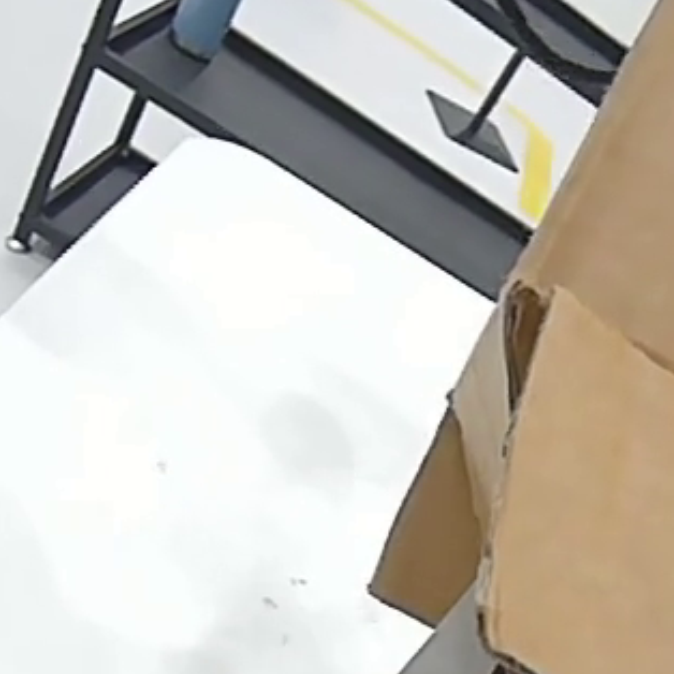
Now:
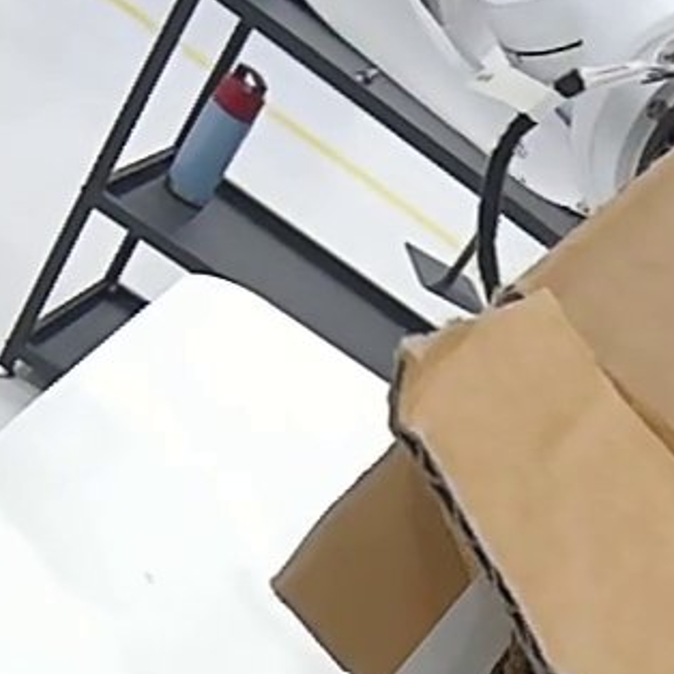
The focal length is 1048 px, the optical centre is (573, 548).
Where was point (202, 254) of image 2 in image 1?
[212, 112]
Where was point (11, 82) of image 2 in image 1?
out of view
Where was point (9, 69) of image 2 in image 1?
out of view
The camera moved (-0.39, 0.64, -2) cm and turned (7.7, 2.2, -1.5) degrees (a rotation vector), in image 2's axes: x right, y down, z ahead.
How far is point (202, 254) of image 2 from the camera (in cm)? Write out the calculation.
Same point in image 1: (212, 112)
Lens distortion: too large to triangulate
Depth by eye ≈ 130.8 cm
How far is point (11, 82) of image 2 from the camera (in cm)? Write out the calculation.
Same point in image 1: out of view, so can't triangulate
Depth by eye ≈ 192.5 cm
